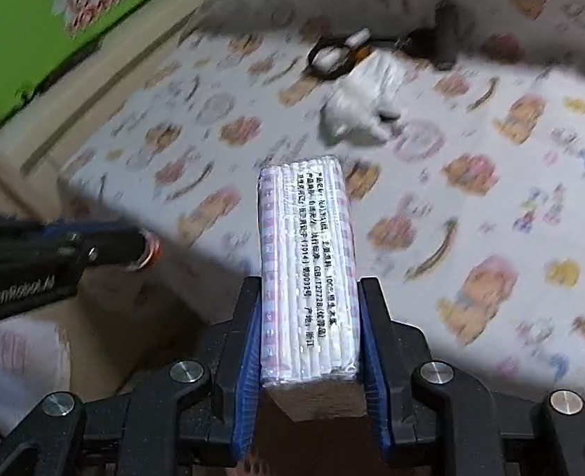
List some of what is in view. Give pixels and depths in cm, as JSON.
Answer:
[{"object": "pink checked tissue pack", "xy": [306, 260], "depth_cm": 11.7}]

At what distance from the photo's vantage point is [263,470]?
0.41 m

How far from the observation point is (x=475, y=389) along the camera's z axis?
7.1cm

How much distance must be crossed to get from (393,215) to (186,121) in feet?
0.65

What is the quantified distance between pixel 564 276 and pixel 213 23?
1.297 feet

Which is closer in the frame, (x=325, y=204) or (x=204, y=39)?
(x=325, y=204)

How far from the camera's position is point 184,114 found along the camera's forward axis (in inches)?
13.69

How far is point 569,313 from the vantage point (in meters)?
0.17

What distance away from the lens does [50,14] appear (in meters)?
0.39

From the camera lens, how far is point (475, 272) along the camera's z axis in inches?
7.80

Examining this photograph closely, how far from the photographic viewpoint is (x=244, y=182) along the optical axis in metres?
0.28

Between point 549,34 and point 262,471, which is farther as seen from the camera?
point 262,471

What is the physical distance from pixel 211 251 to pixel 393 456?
0.20 m

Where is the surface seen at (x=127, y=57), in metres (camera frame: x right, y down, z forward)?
(-0.200, -0.208, 0.455)

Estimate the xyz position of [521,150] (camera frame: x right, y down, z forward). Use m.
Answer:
(0.138, -0.049, 0.230)

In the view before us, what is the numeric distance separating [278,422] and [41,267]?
0.40m

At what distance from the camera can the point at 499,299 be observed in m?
0.19

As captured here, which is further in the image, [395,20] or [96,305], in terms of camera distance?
[96,305]
